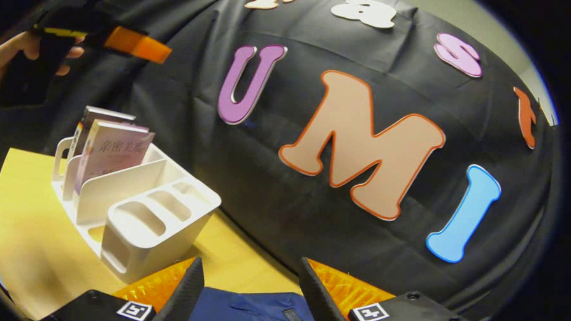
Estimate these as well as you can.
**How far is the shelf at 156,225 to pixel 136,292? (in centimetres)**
25.4

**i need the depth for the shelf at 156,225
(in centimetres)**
27.3

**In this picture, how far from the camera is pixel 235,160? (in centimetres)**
64.2

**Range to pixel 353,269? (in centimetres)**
48.8

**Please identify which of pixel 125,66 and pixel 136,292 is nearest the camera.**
pixel 136,292

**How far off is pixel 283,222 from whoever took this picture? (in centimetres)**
58.9

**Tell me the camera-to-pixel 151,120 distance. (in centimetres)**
72.4

